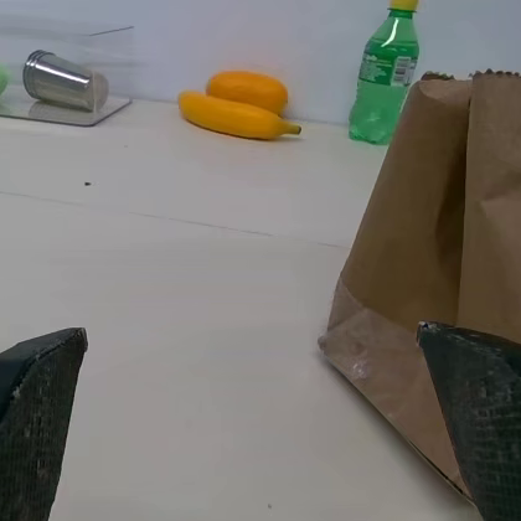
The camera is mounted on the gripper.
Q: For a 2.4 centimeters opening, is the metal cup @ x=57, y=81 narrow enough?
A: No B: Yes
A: A
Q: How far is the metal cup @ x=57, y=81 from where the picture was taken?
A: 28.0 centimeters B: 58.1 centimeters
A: B
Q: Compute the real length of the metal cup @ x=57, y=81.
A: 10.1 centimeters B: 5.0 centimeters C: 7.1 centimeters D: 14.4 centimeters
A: A
